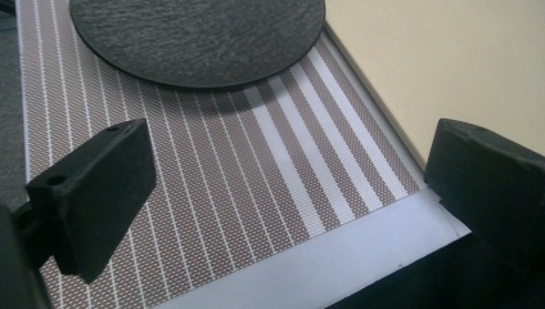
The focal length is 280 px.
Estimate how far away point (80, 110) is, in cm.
19.7
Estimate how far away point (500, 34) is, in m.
0.28
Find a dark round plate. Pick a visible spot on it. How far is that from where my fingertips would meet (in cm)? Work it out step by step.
Where the fingertips would meet: at (284, 142), depth ≈ 10.8 cm
Dark round plate: at (199, 34), depth ≈ 22.8 cm
Ahead = object depth − fingertip depth = 22.8 − 10.8 = 12.0 cm
Right of the fingertips ≈ -6.4 cm
Down from the fingertips ≈ -9.4 cm
Distance = √(ahead² + right² + down²) = √(12.0² + (-6.4)² + (-9.4)²) = 16.5 cm
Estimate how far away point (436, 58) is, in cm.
25.7
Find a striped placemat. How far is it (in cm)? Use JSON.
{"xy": [257, 187], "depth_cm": 18.6}
